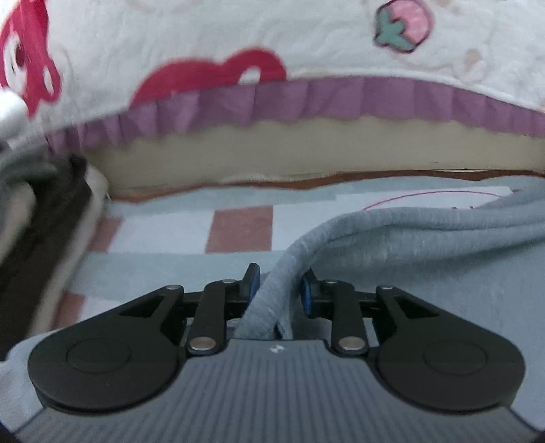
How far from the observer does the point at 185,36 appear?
200mm

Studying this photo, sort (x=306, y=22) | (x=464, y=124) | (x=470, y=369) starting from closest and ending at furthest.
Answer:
(x=470, y=369) < (x=306, y=22) < (x=464, y=124)

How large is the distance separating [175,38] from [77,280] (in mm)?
291

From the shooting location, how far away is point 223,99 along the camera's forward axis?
0.257 m

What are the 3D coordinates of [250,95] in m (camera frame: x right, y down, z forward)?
(-0.027, -0.132, 0.256)

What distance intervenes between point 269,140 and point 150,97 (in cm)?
15.1

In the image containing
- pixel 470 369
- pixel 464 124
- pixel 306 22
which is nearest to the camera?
pixel 470 369

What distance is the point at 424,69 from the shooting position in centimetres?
22.6

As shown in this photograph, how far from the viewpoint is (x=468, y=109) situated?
0.841 ft

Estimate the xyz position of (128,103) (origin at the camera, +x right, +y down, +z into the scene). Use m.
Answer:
(-0.173, -0.134, 0.243)

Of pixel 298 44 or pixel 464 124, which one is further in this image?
pixel 464 124

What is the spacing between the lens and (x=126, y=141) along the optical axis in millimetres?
278

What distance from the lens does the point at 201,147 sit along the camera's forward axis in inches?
11.71

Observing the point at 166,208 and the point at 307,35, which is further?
the point at 166,208

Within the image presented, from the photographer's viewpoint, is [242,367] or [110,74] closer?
[242,367]

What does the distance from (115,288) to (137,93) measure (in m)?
0.218

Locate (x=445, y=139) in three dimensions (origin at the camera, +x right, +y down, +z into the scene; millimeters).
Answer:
(239, -110, 291)

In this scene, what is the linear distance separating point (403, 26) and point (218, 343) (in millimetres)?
316

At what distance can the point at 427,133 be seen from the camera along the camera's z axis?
0.939 ft

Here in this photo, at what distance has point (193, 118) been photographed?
0.882 ft

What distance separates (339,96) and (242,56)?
115 millimetres

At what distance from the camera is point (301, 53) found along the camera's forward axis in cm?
22.3
